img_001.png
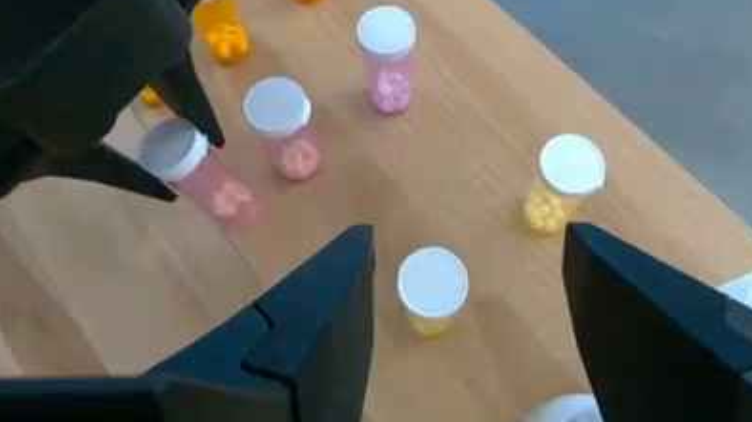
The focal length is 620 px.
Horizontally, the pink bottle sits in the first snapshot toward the left.
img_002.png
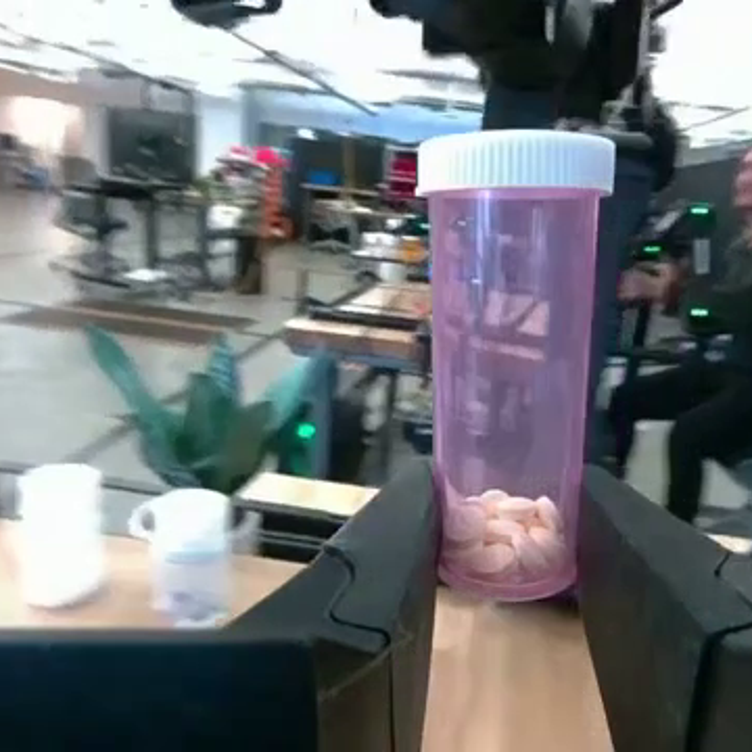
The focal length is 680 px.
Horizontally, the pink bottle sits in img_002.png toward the right.
